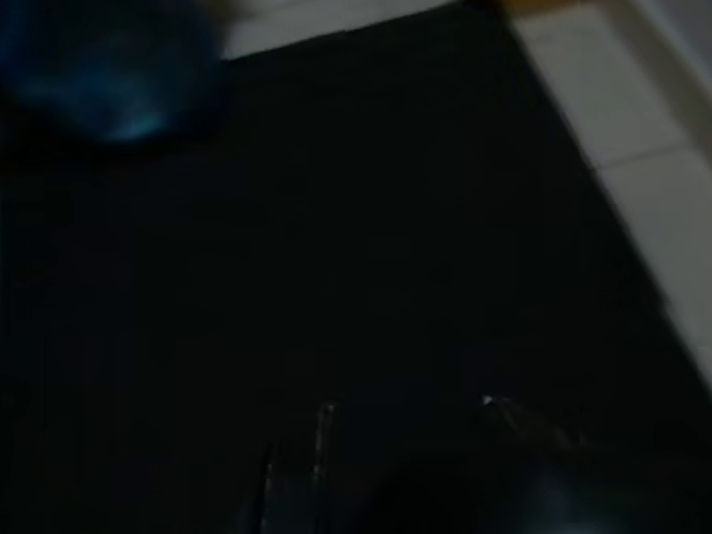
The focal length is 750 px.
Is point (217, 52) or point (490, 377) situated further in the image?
point (217, 52)

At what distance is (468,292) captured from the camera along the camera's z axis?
91.5 cm

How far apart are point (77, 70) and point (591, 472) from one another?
1.058 metres

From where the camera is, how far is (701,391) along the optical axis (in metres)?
0.832

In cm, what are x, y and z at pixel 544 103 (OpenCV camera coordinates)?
(26.8, -23.1, 108.7)

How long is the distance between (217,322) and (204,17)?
432mm

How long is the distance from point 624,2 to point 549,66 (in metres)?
0.137

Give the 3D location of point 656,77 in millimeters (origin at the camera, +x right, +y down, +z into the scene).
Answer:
(424, -266, 1079)

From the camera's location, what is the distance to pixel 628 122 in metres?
1.062

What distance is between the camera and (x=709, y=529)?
0.273 feet

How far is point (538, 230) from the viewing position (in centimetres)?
95.9

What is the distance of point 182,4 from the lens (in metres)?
0.998

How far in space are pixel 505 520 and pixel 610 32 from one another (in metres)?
1.202

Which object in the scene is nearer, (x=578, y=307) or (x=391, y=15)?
(x=578, y=307)

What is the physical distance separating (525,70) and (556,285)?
0.378m

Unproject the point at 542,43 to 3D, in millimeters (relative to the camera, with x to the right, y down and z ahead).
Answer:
(284, -341, 1170)

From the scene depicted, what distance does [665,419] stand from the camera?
81.4 centimetres

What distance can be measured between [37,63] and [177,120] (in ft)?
0.635

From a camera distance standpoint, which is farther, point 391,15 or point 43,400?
point 391,15

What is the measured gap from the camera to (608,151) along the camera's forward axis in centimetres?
103.8

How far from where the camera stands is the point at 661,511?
0.085 m
